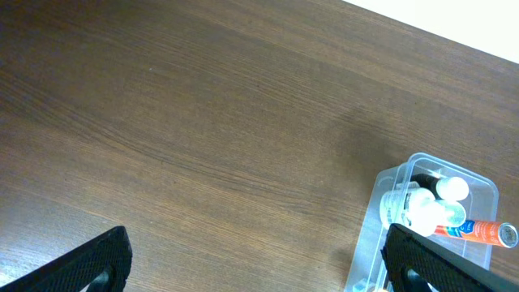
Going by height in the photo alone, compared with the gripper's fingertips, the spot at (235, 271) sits lower.
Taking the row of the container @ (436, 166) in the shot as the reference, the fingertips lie below it.
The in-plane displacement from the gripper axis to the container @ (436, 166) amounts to 247 mm right and 114 mm down.
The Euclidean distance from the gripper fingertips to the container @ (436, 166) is 367 mm.
